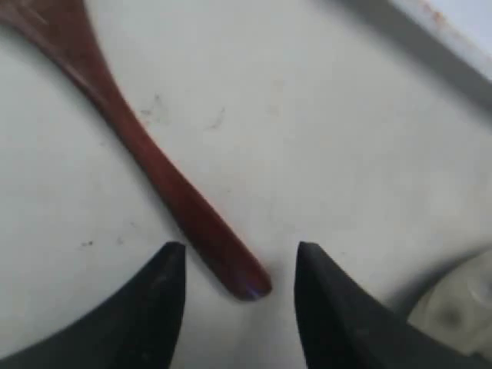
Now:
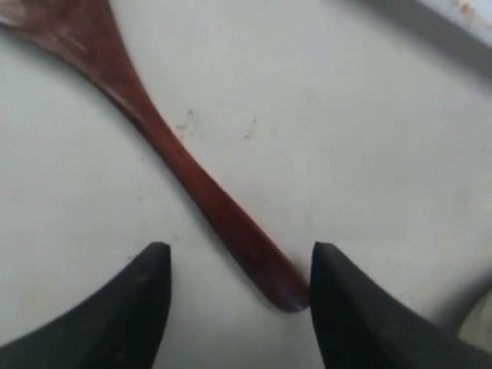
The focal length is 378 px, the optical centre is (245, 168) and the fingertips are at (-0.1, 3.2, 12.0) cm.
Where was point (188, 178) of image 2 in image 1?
[151, 166]
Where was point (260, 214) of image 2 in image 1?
[221, 203]
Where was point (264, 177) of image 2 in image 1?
[227, 168]
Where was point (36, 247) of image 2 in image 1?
out of view
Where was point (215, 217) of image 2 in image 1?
[176, 205]
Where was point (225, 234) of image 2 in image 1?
[185, 222]
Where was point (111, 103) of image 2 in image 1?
[71, 82]
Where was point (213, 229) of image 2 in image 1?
[173, 218]
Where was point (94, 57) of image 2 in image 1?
[56, 32]
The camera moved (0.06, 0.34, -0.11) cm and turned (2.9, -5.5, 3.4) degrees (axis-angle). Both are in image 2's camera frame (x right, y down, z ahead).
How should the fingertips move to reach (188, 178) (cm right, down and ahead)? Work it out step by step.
Match in image 1: (151, 166)
Lens distortion: small
With the camera's turn undone = (151, 166) rotated by (-2.9, 5.5, -3.4) degrees = (189, 189)
Shift in y = 189 − 178 = 11 px
Pixels from centre = 189 − 168 = 21 px
Depth = (focal length × move down − pixels from centre × move ahead) / shift = (378 × 0.34 − 21 × (-0.11)) / 11 = (128.52 − (-2.31)) / 11 = 130.83 / 11 = 11.9 cm
Right of the camera = (x − centre x) × depth / focal length = (188 − 245) × 11.9 / 378 = -1.8 cm
Down from the camera = (y − centre y) × depth / focal length = (178 − 168) × 11.9 / 378 = 0.3 cm
Offset = (right, down, depth) − fingertips = (-1.8, 0.3, 11.9) − (-0.1, 3.2, 12.0) = (-1.7, -2.9, -0.1) cm
Between the fingers? no
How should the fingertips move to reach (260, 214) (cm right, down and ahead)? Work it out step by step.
Match in image 1: (221, 203)
Lens distortion: small
With the camera's turn undone = (221, 203) rotated by (-2.9, 5.5, -3.4) degrees = (260, 223)
Shift in y = 223 − 214 = 9 px, too small to triangulate
Depth by eye ≈ 13.7 cm
Right of the camera = (x − centre x) × depth / focal length = (260 − 245) × 13.7 / 378 = 0.5 cm
Down from the camera = (y − centre y) × depth / focal length = (214 − 168) × 13.7 / 378 = 1.7 cm
Offset = (right, down, depth) − fingertips = (0.5, 1.7, 13.7) − (-0.1, 3.2, 12.0) = (0.6, -1.5, 1.7) cm
Between the fingers? no
